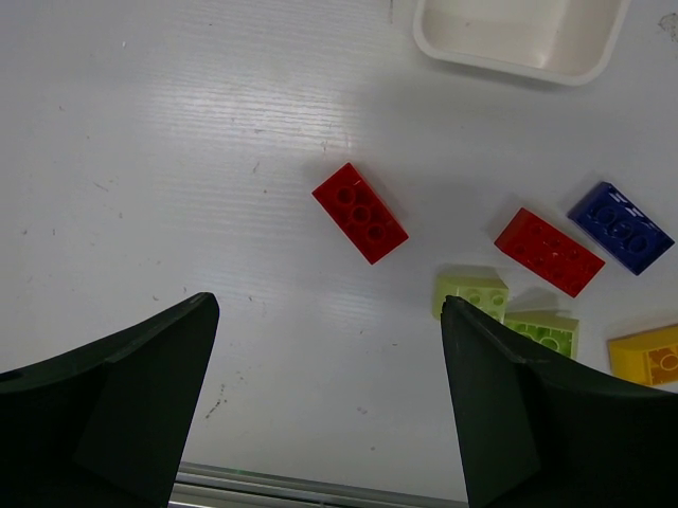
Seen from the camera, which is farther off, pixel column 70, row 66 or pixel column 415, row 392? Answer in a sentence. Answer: From the camera's viewpoint, the farther of pixel column 70, row 66 and pixel column 415, row 392 is pixel column 415, row 392.
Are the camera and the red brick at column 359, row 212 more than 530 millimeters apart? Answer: Nope.
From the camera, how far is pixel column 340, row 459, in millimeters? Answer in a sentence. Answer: The camera is separated from pixel column 340, row 459 by 363 millimeters.
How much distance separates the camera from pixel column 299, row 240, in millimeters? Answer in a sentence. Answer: Pixel column 299, row 240 has a depth from the camera of 303 millimeters.
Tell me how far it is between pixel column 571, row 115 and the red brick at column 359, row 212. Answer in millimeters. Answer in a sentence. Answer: From pixel column 571, row 115 to the red brick at column 359, row 212 it is 149 millimeters.
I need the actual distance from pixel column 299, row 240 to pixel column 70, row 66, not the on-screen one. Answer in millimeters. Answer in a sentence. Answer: Pixel column 299, row 240 and pixel column 70, row 66 are 192 millimeters apart.
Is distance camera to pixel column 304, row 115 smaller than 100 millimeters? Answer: Nope.
